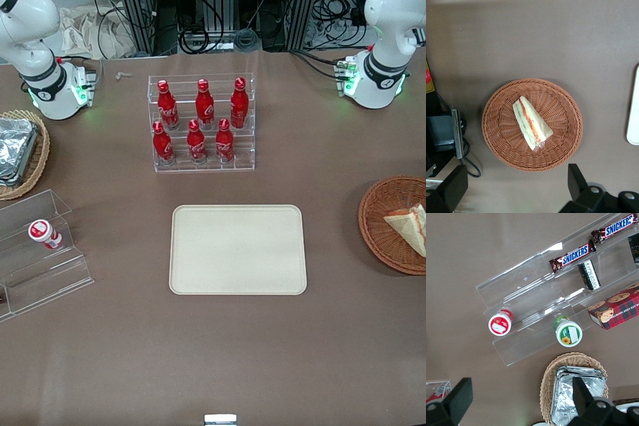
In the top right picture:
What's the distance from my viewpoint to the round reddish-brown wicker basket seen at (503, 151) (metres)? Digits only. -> 0.551
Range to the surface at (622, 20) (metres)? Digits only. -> 0.444
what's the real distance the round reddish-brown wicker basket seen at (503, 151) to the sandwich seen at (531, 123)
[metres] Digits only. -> 0.167
